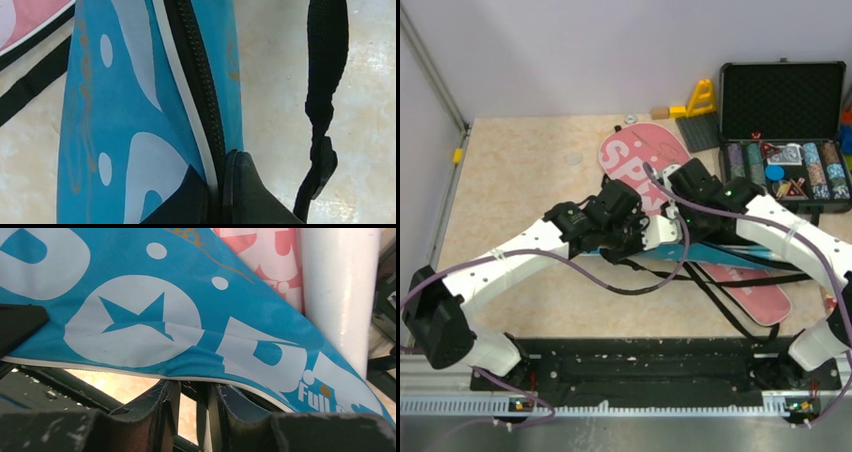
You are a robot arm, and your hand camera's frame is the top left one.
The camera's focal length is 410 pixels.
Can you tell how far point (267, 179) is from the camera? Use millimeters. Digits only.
297

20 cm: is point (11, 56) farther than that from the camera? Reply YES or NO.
YES

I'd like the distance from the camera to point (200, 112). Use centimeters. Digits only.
11.4

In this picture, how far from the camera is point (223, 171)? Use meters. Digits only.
0.113

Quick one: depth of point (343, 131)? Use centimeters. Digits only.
27.5

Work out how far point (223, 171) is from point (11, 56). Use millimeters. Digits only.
257

